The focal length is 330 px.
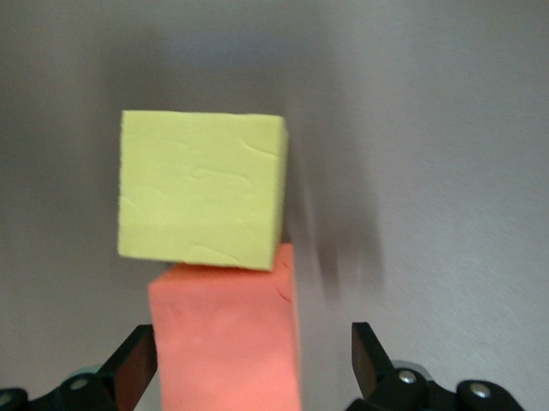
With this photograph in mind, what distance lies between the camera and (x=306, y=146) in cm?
18.1

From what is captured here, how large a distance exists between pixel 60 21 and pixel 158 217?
6.58 inches

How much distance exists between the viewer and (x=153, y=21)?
19.3cm

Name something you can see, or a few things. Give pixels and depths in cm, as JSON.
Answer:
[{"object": "orange cube", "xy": [227, 339], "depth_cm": 13.1}]

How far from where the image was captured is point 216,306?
13.1 cm

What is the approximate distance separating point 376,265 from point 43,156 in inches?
8.67

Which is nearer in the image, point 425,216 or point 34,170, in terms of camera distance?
point 425,216

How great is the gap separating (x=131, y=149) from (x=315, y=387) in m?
0.16

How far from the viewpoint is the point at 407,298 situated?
17.7 cm

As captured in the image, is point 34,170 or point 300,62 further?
point 34,170

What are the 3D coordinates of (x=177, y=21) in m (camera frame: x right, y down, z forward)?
(-0.057, -0.107, 0.190)

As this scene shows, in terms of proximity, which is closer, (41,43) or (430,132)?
(430,132)

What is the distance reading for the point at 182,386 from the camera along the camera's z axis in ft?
0.44

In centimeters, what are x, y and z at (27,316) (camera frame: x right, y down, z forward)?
(-17.5, 7.7, 23.1)

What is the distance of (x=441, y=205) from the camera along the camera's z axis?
16.9 cm

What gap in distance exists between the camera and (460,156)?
16.5 centimetres

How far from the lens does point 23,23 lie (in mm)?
212

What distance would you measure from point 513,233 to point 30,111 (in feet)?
0.96
